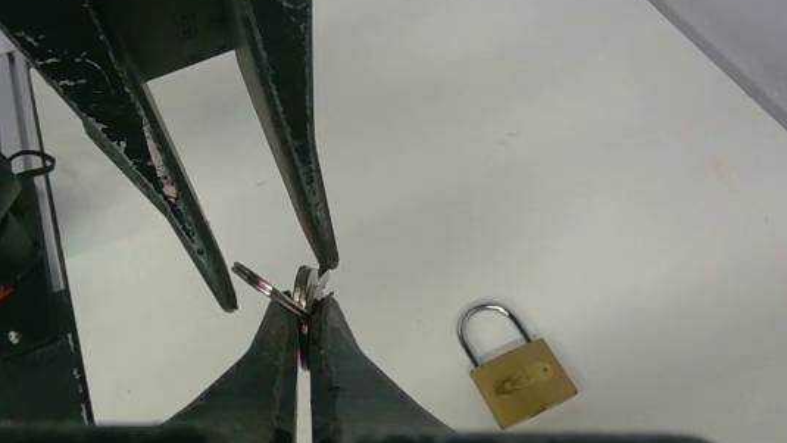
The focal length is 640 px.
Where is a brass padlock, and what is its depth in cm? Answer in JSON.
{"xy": [521, 380], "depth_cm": 49.5}
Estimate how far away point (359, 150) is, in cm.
64.9
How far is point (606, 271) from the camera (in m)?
0.554
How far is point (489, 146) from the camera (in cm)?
63.8
